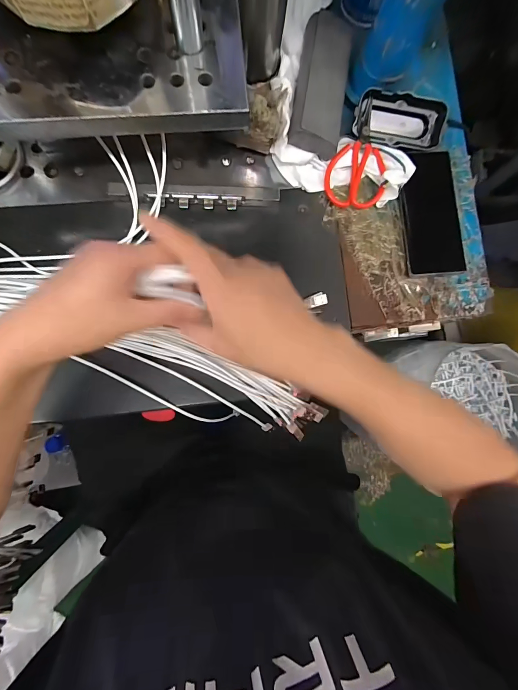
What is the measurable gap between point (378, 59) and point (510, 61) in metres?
1.362

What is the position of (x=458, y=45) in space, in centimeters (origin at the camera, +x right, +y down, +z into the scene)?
(79.5, -119.6, 128.3)

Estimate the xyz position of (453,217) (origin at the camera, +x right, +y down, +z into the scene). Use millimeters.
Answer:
(252, -165, 417)

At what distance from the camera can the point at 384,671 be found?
0.189 m

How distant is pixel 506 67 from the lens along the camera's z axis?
121.2 centimetres

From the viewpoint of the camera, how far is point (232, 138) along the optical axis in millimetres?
406

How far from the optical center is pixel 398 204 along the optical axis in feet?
1.352

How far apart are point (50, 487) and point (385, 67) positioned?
1266mm

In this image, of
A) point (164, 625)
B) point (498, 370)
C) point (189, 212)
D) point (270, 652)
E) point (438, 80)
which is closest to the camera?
point (270, 652)

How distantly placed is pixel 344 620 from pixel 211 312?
0.242 m

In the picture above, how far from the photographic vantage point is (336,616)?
226 mm

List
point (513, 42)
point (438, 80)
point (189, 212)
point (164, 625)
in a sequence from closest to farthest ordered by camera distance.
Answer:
point (164, 625) → point (189, 212) → point (438, 80) → point (513, 42)

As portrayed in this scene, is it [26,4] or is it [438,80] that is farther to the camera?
[438,80]

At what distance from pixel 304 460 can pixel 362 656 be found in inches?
13.03

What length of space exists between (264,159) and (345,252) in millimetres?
160

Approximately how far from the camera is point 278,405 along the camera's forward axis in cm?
38.7

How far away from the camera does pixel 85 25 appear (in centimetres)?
23.9

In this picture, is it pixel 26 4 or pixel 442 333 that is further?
pixel 442 333

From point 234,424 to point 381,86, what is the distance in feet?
1.701

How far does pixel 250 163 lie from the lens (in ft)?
1.352

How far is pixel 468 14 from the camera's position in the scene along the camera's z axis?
120.7 centimetres

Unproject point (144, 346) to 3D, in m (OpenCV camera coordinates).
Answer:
(-0.126, 0.001, 0.354)

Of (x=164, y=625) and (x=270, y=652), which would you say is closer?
(x=270, y=652)
